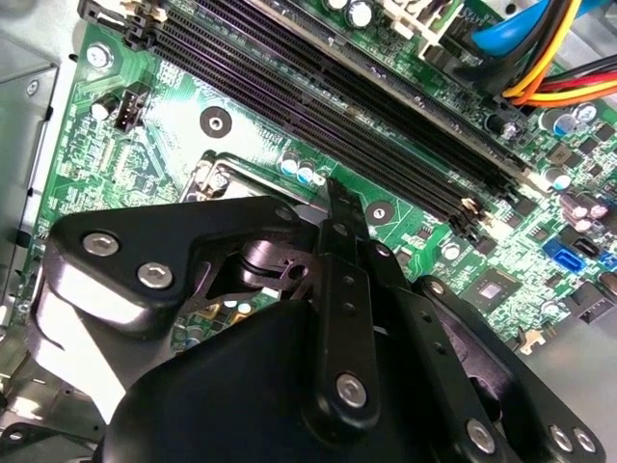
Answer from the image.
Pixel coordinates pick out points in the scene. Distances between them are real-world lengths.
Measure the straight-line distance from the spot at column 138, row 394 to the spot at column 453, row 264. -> 6.0 inches.
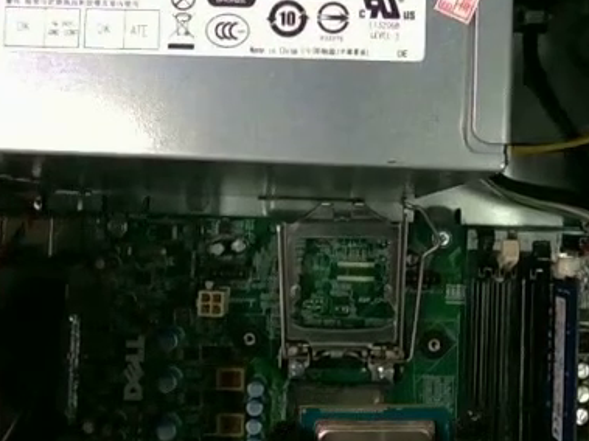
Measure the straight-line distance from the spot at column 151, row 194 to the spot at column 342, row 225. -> 3.2 inches.
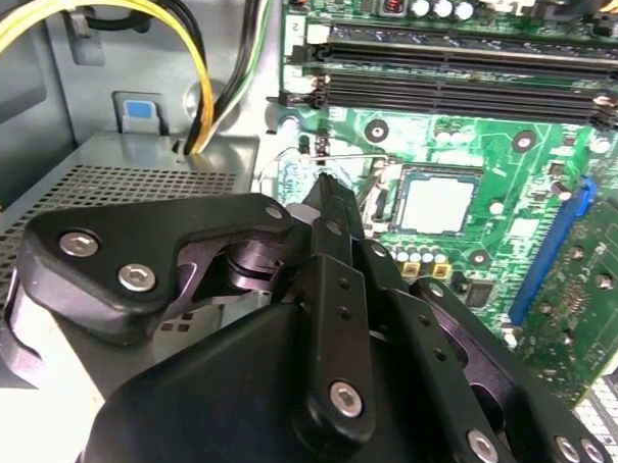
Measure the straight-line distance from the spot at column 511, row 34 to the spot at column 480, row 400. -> 6.1 inches.
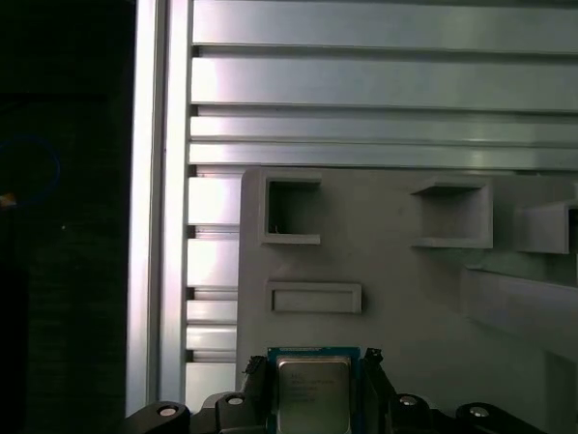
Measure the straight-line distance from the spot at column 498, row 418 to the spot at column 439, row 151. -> 7.3 inches.
